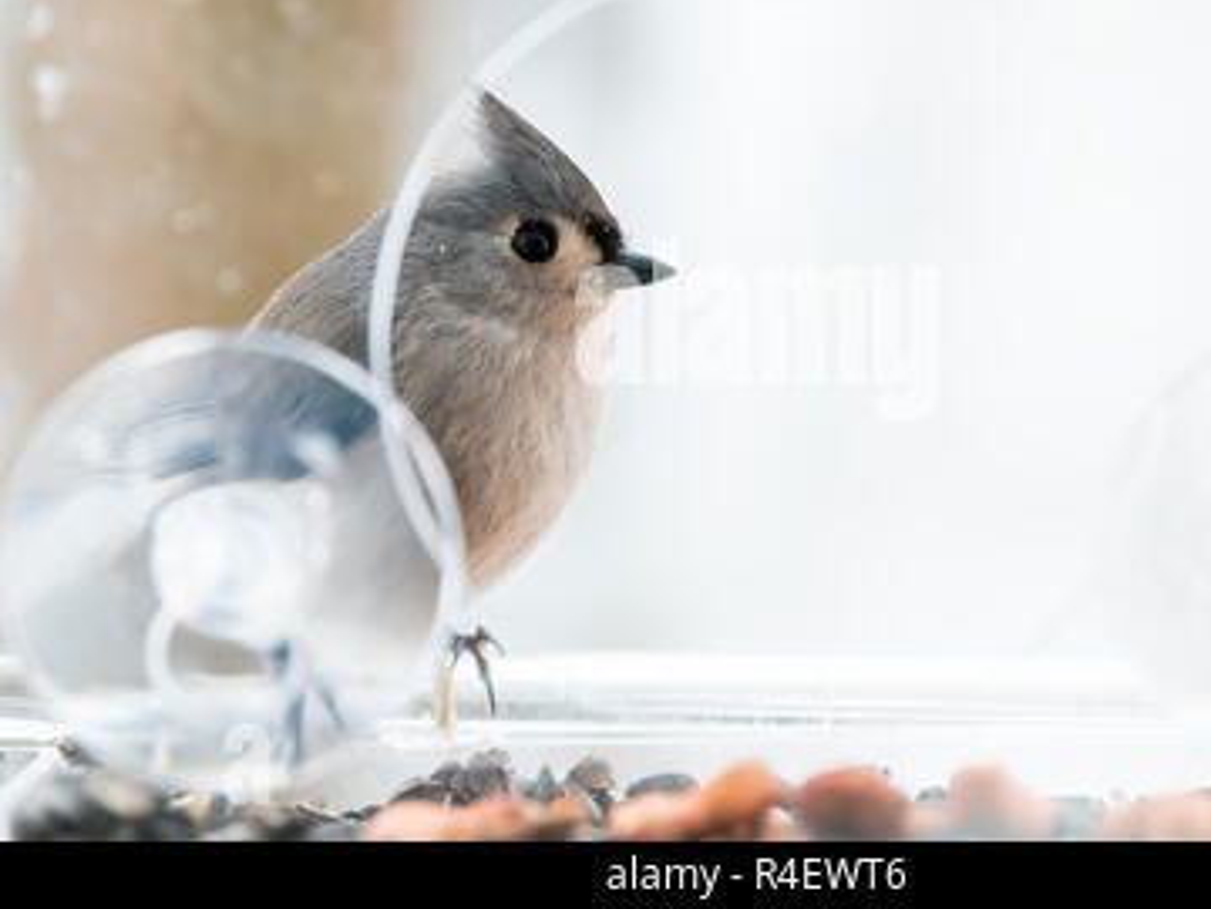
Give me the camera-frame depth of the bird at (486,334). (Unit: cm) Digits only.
50.7
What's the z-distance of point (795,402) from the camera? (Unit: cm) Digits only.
52.4
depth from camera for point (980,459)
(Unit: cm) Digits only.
53.7
